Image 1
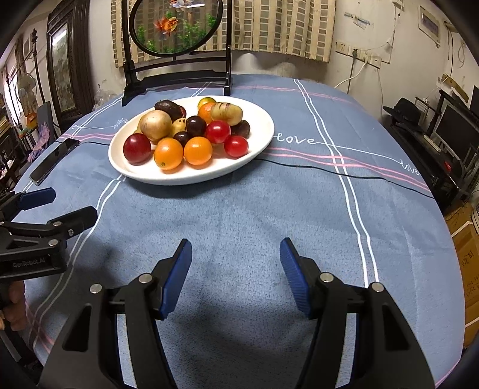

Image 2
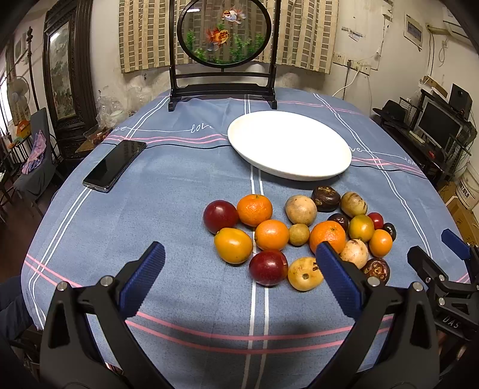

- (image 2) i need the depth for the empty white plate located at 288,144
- In camera coordinates, the empty white plate located at 288,144 has a depth of 14.7 inches.
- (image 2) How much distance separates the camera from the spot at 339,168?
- The spot at 339,168 appears at a camera distance of 11.9 inches.
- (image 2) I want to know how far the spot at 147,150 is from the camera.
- Along the camera's viewing axis, the spot at 147,150 is 13.8 inches out.
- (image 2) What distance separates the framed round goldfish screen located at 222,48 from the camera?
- The camera's distance to the framed round goldfish screen located at 222,48 comes out to 18.4 inches.
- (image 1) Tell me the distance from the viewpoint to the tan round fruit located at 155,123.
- In camera coordinates, the tan round fruit located at 155,123 has a depth of 8.5 inches.
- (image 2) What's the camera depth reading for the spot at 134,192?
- The spot at 134,192 appears at a camera distance of 10.5 inches.
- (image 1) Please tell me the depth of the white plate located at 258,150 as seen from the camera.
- The camera's distance to the white plate located at 258,150 comes out to 8.1 inches.
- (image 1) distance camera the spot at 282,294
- The camera sees the spot at 282,294 at a depth of 5.1 inches.
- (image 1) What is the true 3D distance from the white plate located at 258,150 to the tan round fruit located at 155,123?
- The real-world distance between the white plate located at 258,150 and the tan round fruit located at 155,123 is approximately 5.6 inches.
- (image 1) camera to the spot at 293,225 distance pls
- In camera coordinates, the spot at 293,225 has a depth of 6.8 inches.
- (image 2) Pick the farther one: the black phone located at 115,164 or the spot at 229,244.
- Between the black phone located at 115,164 and the spot at 229,244, the object deeper in the scene is the black phone located at 115,164.
